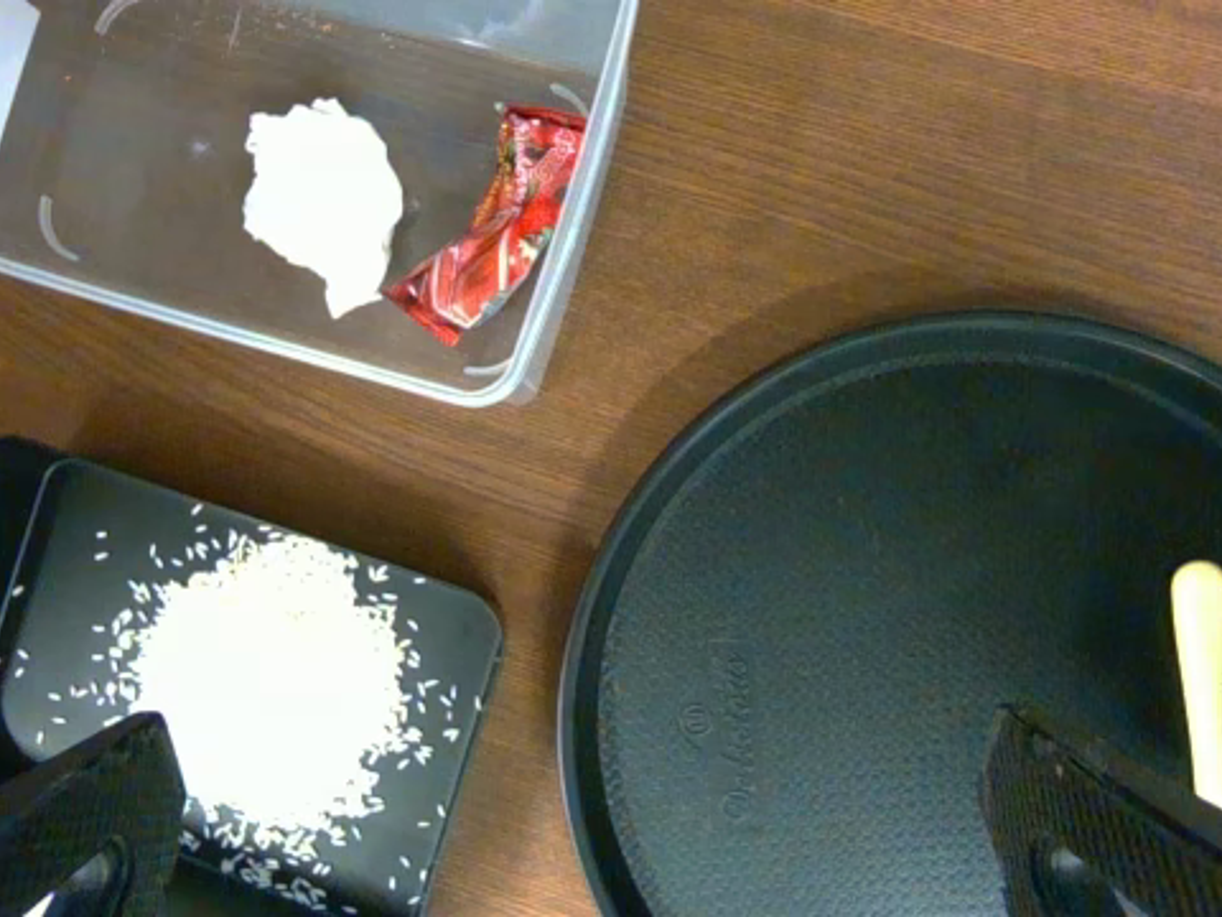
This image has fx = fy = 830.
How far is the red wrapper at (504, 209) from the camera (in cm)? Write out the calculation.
Real size ≈ 11.7 cm
Opposite edges: (425, 327), (569, 114)
Size in pixels = √((569 - 425)² + (327 - 114)²) = 257 px
Distance = focal length × real size / size in pixels = 830 × 11.7 / 257 = 37.8 cm
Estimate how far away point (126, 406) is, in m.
0.42
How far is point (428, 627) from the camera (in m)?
0.39
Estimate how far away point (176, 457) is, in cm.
41.9
